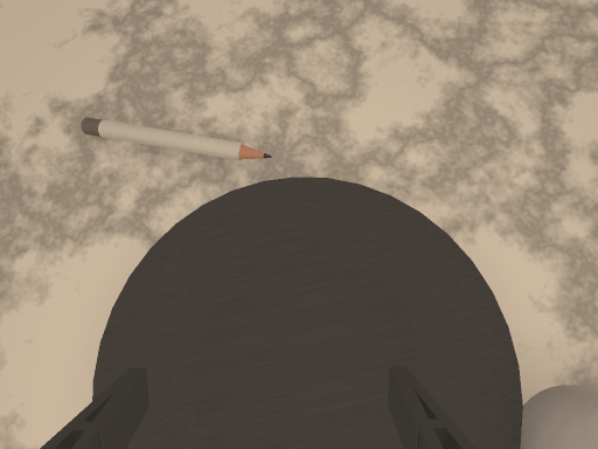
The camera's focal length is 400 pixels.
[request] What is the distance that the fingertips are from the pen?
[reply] Around 0.17 m.
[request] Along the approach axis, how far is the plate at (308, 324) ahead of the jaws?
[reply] Around 0.09 m.
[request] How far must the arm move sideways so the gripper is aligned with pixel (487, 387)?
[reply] 0.10 m to the right.
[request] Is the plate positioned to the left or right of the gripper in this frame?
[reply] Right.
